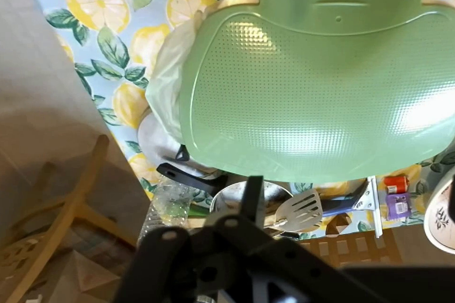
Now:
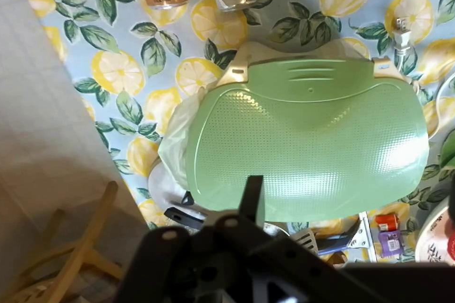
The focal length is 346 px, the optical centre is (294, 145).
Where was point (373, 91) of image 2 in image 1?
[417, 22]
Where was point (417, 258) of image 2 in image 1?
[425, 223]
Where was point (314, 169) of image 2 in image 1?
[337, 121]
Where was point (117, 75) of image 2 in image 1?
[97, 7]
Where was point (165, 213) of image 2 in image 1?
[158, 169]
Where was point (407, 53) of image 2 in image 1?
out of view
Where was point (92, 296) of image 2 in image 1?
[86, 250]
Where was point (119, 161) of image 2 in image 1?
[104, 110]
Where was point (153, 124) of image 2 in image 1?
[142, 69]
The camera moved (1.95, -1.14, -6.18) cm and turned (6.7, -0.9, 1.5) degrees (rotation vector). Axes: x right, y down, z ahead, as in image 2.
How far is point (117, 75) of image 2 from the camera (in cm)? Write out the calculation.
Same point in image 1: (97, 7)
Lens distortion: small
Without the rotation = (97, 7) rotated by (-6.7, 0.9, -1.5) degrees = (108, 58)
Parallax in y = 58 − 75 = -17 px
Pixels from centre = 58 − 145 = -87 px
Depth = (focal length × move down − pixels from centre × move ahead) / parallax = (346 × (-1.14) − (-87) × (-6.18)) / (-17) = (-394.44 − 537.66) / (-17) = -932.1 / (-17) = 54.8 cm
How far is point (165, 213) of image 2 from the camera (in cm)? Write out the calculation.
Same point in image 1: (158, 169)
Lens distortion: small
Without the rotation = (158, 169) rotated by (-6.7, 0.9, -1.5) degrees = (163, 213)
Parallax in x = 163 − 165 = -2 px, too small to triangulate
Estimated depth ≈ 63.8 cm
